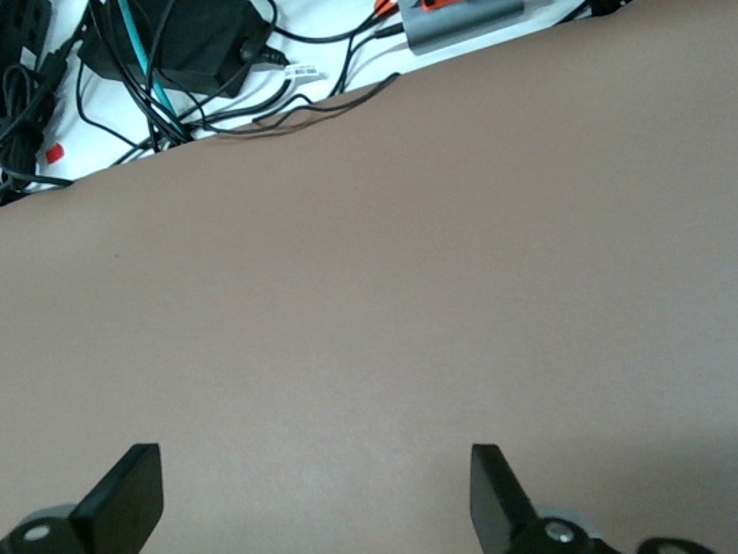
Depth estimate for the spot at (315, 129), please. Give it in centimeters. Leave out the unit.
43.1
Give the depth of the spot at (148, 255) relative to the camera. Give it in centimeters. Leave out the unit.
43.8
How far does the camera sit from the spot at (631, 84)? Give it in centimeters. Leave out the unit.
36.9
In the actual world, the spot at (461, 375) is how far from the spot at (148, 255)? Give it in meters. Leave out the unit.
0.277
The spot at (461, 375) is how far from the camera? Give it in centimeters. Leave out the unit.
34.0
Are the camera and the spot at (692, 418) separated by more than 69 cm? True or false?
False.
